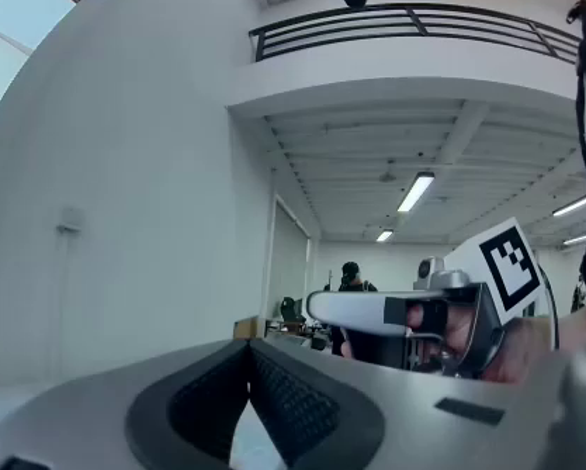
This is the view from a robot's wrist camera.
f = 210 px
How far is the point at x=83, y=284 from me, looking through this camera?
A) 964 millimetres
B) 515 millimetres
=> B
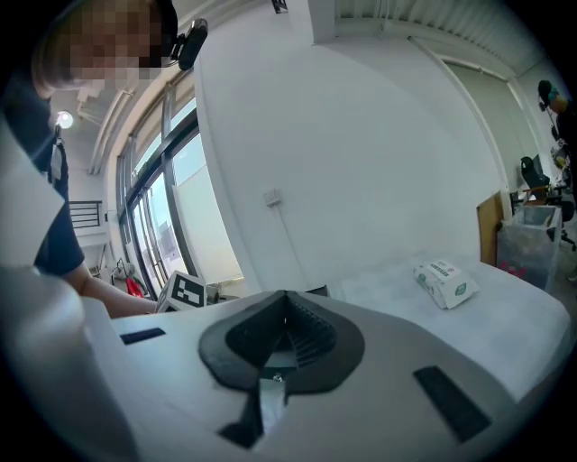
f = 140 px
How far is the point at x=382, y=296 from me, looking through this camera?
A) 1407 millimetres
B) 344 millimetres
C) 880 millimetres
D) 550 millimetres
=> B
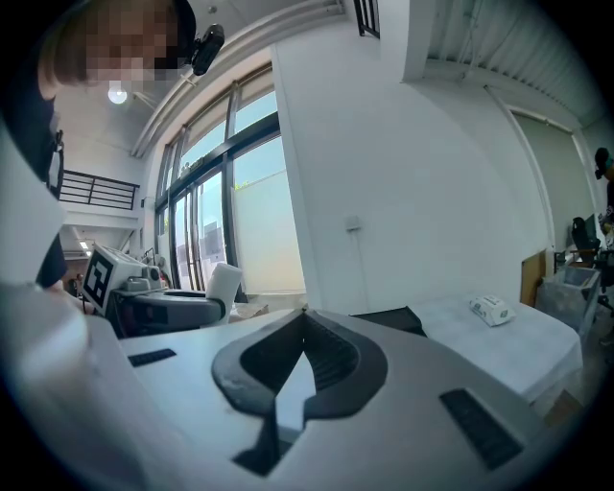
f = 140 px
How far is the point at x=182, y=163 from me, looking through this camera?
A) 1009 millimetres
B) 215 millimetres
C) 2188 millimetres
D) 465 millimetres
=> C
